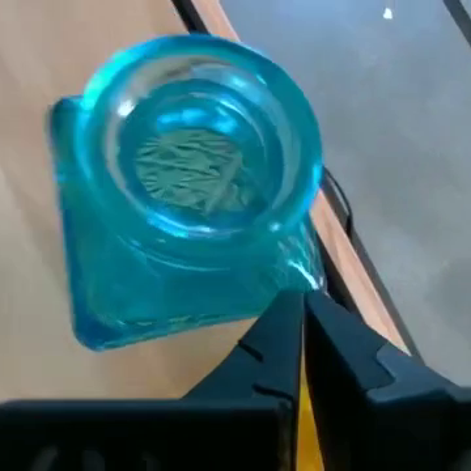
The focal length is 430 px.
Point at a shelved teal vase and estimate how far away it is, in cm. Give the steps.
Location: (186, 139)
Edge pixels: (172, 37), (207, 323)
Apparent size = sqrt((207 - 172)**2 + (323 - 37)**2) = 288 px
Physical size ~ 7.7 cm
Depth = focal length * physical size / apparent size = 430 * 7.7 / 288 = 11.5 cm
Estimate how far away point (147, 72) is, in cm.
11.0
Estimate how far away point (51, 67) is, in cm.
20.2
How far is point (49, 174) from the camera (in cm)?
19.1
